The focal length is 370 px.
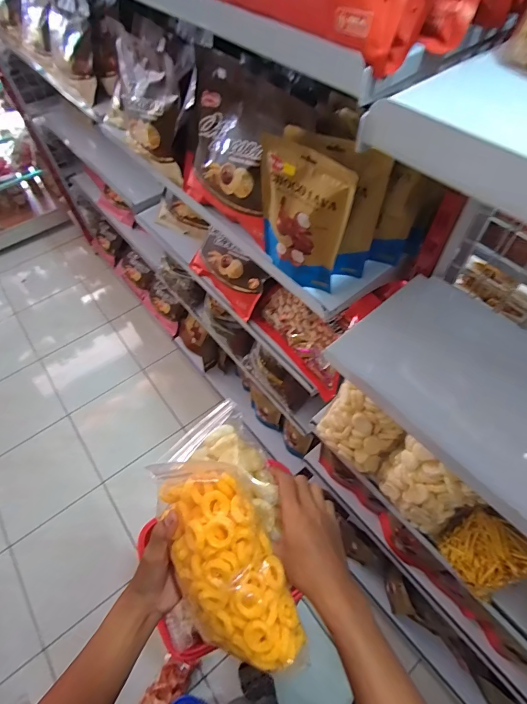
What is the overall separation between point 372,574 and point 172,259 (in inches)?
54.95

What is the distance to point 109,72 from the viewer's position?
3.638 feet

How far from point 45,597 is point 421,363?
173.1 cm

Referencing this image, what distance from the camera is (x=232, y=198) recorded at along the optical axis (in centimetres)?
71.8

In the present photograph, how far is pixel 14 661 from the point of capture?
135.5 cm

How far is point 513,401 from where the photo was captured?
97.3cm

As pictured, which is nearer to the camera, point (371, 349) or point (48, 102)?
point (371, 349)

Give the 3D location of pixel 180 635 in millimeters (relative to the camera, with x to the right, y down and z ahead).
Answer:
(-176, 597, 791)

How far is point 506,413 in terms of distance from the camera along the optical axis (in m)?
0.985

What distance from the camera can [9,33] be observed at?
4.843 feet

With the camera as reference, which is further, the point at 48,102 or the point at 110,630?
the point at 48,102

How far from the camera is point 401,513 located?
28.45 inches

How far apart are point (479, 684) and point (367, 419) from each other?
108.2 centimetres

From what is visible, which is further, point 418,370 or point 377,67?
point 418,370

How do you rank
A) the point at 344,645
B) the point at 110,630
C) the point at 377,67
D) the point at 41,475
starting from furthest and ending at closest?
1. the point at 41,475
2. the point at 110,630
3. the point at 344,645
4. the point at 377,67

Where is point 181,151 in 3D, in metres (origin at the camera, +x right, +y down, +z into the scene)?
(-0.182, -0.442, 0.826)

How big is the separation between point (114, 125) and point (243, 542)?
3.787 feet

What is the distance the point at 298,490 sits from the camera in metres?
0.514

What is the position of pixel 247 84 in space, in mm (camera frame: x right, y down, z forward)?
(-28, -459, 643)

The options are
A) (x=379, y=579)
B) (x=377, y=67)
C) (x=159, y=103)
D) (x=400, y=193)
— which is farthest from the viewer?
(x=379, y=579)

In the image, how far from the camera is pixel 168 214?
4.245 ft

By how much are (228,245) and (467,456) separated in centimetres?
88.3

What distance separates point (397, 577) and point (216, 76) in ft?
4.622
